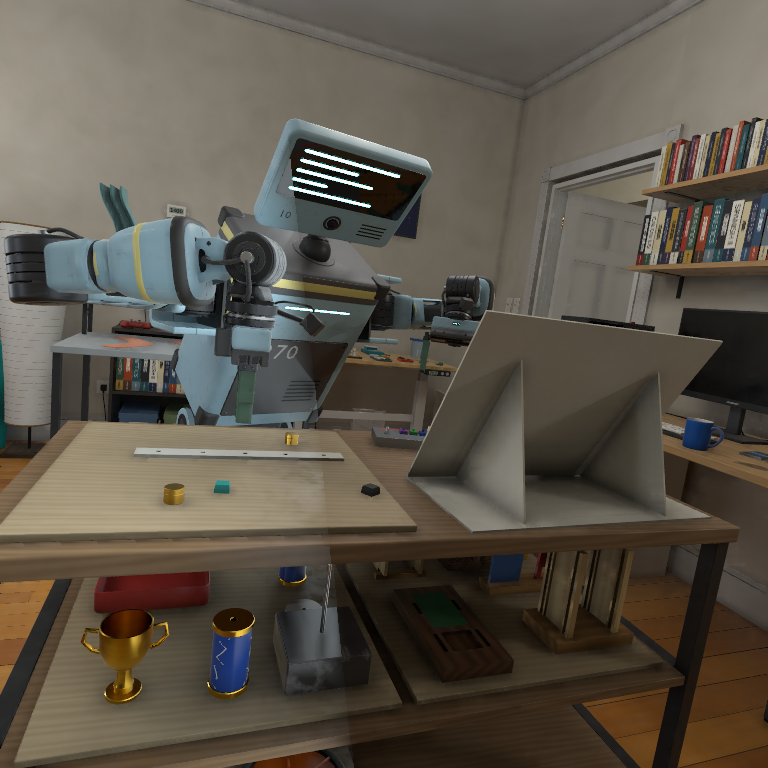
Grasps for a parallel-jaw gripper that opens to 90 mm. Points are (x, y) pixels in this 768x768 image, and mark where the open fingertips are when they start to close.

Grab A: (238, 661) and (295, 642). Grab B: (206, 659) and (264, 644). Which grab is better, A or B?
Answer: B

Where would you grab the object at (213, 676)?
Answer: [[201, 643], [261, 641]]

